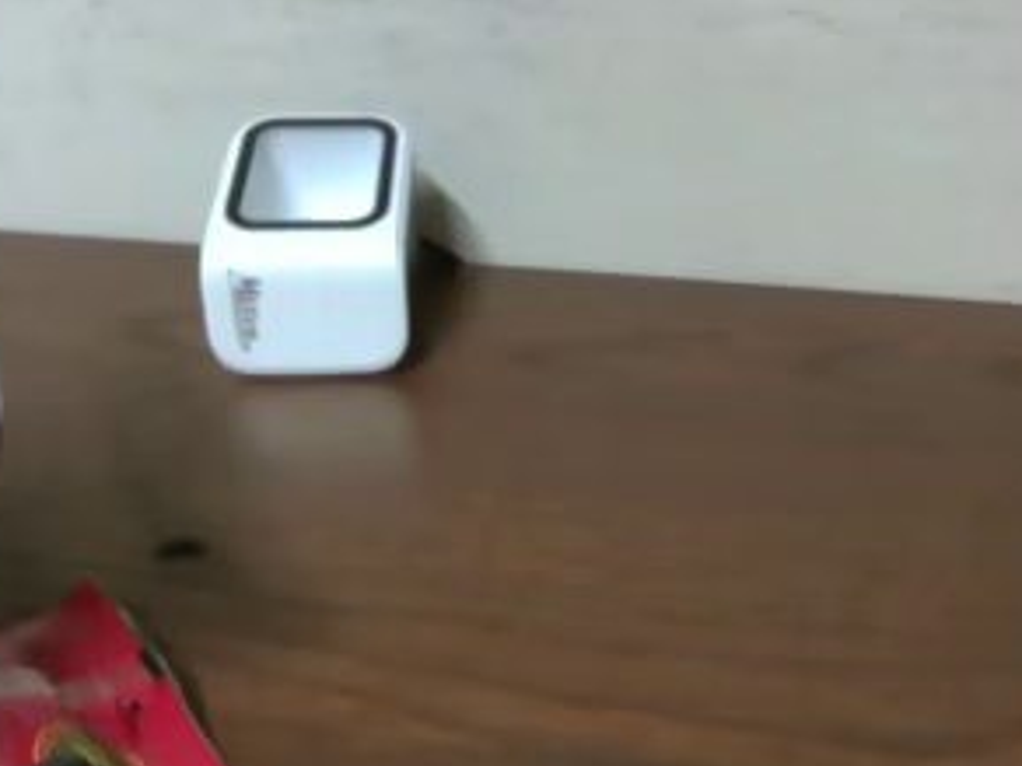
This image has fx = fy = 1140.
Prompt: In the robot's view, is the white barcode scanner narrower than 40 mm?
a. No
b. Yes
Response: a

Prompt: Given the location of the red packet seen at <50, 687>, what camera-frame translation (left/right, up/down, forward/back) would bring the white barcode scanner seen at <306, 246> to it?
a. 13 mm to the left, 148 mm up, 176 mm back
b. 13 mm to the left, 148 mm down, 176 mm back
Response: b

